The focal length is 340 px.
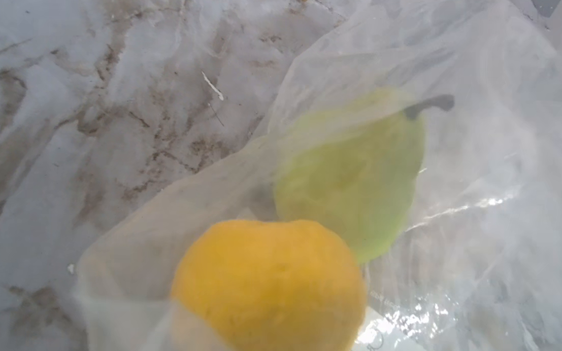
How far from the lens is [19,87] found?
5.89 inches

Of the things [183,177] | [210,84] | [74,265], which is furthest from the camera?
[210,84]

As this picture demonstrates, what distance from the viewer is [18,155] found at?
0.142m

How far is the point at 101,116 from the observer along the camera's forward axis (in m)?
0.161

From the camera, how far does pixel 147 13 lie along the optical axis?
189mm

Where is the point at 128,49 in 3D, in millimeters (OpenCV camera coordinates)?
(-77, -59, 178)

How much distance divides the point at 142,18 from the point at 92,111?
0.059m

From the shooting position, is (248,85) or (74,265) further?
(248,85)

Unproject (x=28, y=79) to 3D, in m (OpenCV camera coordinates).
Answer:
(-0.110, -0.039, 0.152)

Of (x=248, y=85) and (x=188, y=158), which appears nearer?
(x=188, y=158)

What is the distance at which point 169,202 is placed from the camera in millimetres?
161

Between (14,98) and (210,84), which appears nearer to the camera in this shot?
(14,98)

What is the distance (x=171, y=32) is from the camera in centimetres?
19.2

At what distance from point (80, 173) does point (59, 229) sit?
24 mm

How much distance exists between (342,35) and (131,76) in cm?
15.5

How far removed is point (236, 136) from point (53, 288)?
105mm

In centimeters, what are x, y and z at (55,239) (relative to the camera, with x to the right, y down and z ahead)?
(-9.0, 2.4, 13.8)

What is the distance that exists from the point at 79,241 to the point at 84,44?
3.49 inches

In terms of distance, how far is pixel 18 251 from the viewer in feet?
0.432

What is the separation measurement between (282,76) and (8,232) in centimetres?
15.7

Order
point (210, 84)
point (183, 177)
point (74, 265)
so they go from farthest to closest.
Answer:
point (210, 84), point (183, 177), point (74, 265)

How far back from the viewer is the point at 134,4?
18.7cm

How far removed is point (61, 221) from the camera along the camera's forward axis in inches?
5.54
